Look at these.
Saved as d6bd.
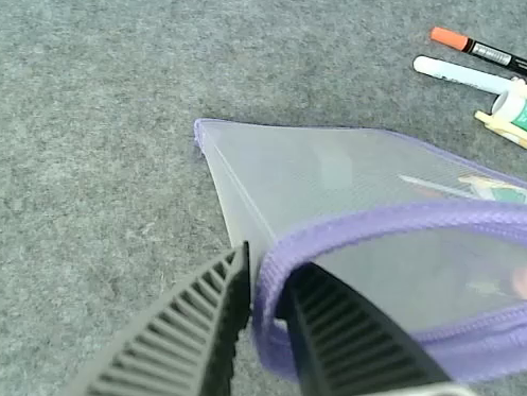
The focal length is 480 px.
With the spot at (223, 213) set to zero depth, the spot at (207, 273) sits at -174 millimetres.
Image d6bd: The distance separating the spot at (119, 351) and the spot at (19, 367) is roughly 214 millimetres.
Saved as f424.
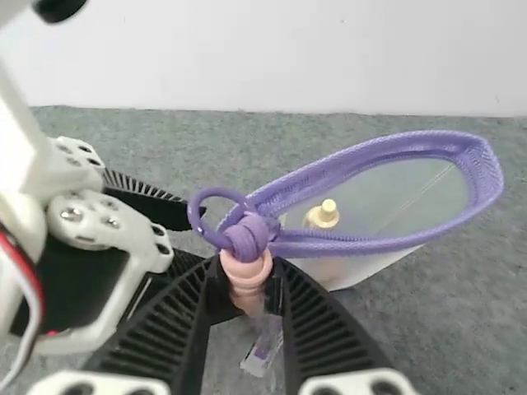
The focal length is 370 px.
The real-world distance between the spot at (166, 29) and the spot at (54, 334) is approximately 436 millimetres.
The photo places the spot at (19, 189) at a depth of 106 millimetres.
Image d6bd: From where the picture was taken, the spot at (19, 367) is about 269 millimetres away.
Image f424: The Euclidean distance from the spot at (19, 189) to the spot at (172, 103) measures 451 millimetres.
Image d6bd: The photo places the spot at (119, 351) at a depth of 93 millimetres.
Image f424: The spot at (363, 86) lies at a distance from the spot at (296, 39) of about 113 millimetres.
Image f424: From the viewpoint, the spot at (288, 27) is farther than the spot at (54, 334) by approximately 340 millimetres.
